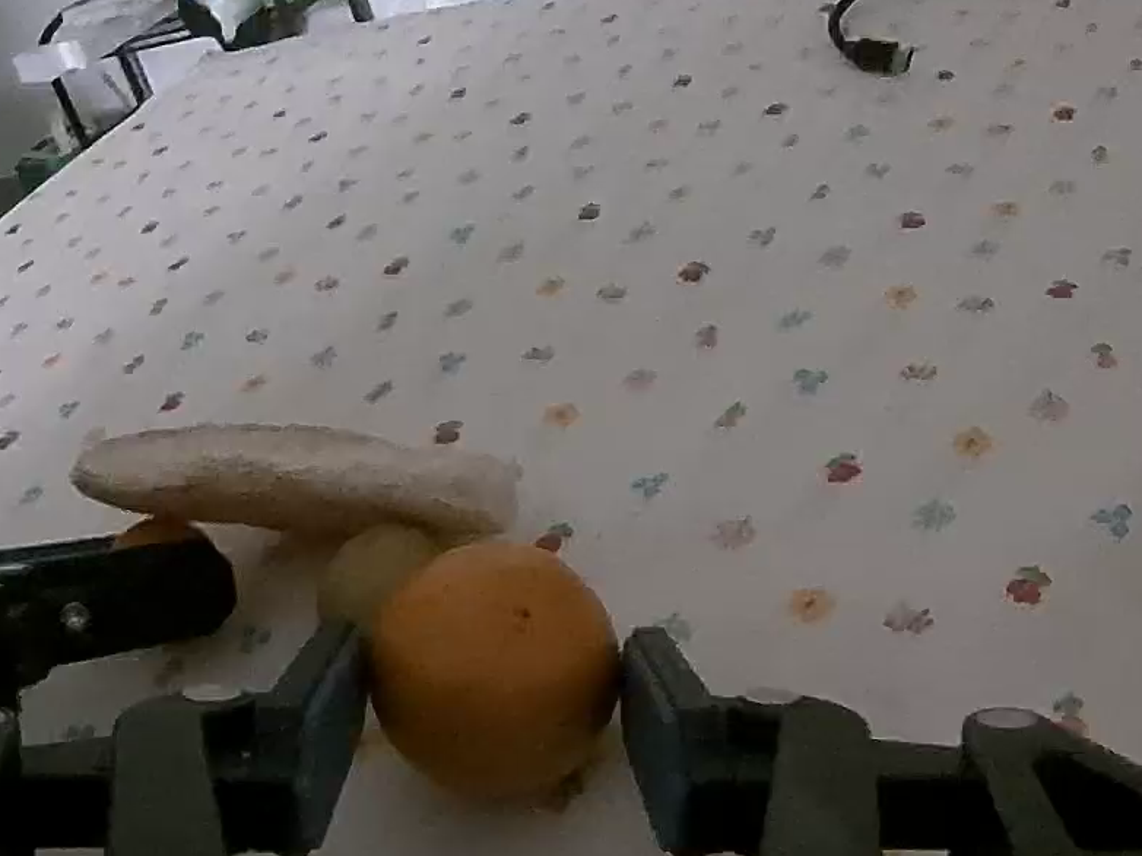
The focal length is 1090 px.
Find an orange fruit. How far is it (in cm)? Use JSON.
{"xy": [494, 658], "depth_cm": 13.5}
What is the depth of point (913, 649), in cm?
16.3
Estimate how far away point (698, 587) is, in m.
0.187
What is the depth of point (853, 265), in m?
0.247
